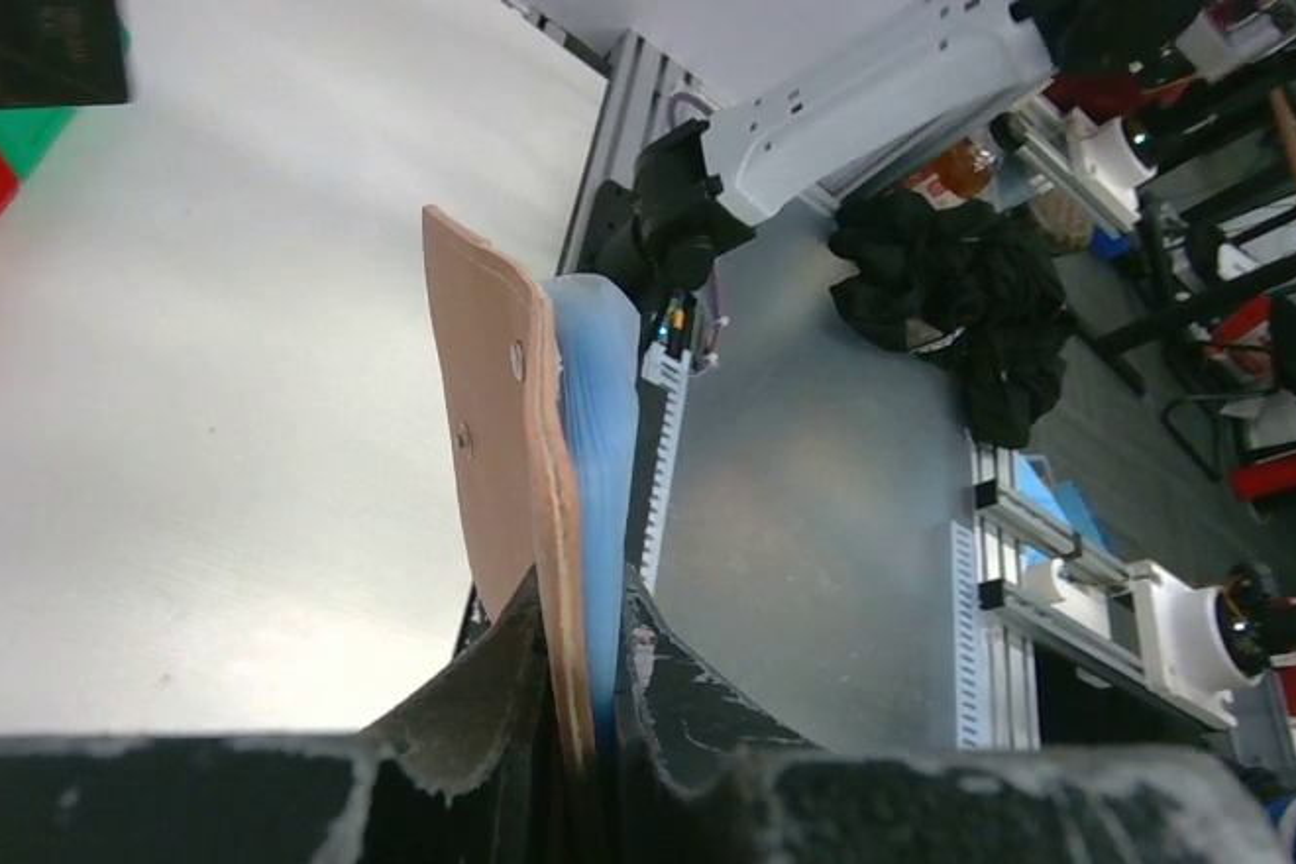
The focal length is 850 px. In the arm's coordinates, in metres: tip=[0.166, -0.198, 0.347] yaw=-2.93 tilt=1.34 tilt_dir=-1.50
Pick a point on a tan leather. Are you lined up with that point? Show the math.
Tan leather: pixel (489, 305)
Where the gripper would land if lowered straight down: (235, 754)
Error right in the picture ≈ -0.028 m, after correcting for the viewing angle (in raw pixels, the point is right of the landing spot)
Error up in the picture ≈ 0.038 m
Picture right, in the arm's axes = (cos(yaw), sin(yaw)) = (cos(-2.93), sin(-2.93)) = (-0.978, -0.210)
Picture up, in the arm's axes = (-sin(yaw), cos(yaw)) = (0.210, -0.978)
Move = error right * picture right + error up * picture up = -0.028 * (-0.978, -0.210) + 0.038 * (0.210, -0.978) = (0.035, -0.031) m
New position = tip + move = (0.166, -0.198) + (0.035, -0.031) = (0.201, -0.229) m
Distance to move = sqrt(0.035^2 + (-0.031)^2) = 0.047 m
Lined up (within 0.02 m)? 0.047 >= 0.02, so no
